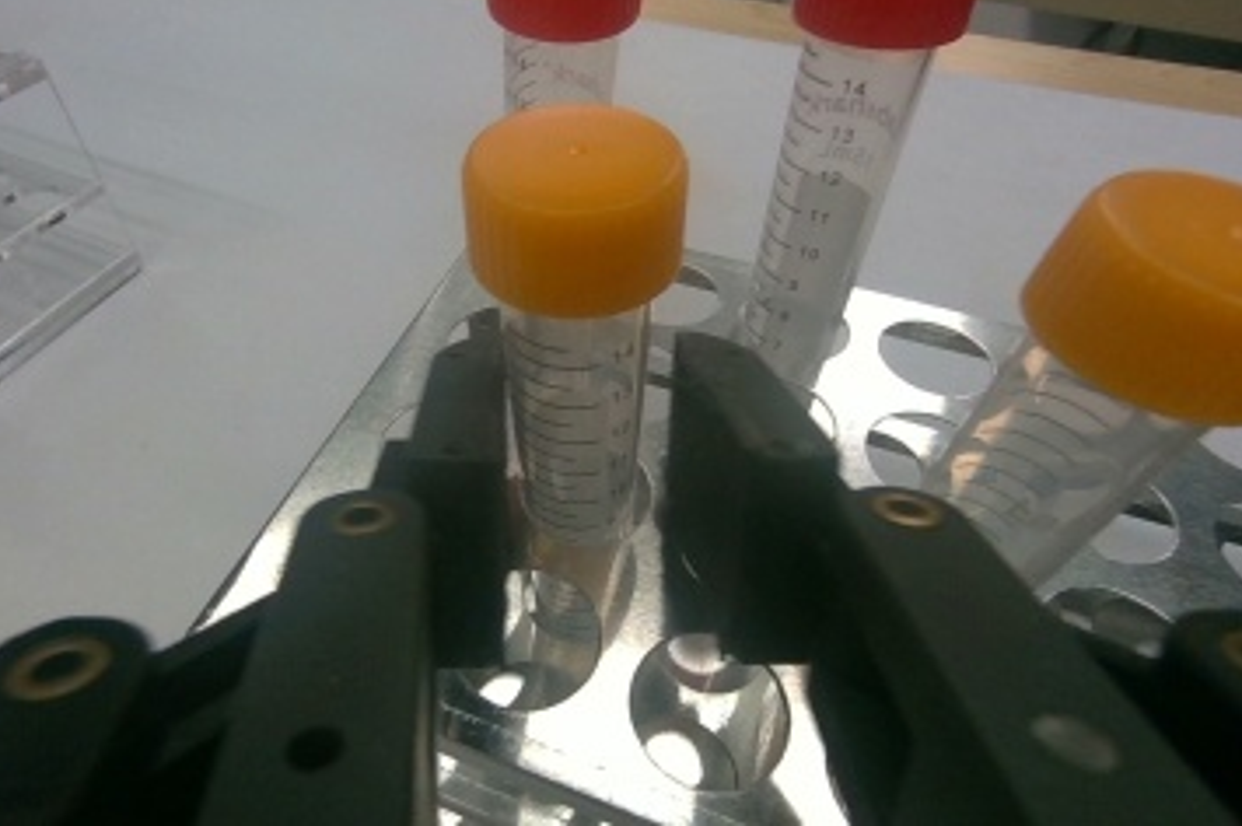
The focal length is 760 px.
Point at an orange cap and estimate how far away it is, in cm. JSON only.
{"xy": [1149, 292], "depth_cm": 5.7}
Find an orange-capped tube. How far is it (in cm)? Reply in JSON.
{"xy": [575, 169], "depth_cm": 6.0}
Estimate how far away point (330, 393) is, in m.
0.22
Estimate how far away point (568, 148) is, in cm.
6.2
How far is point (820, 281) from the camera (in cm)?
11.9
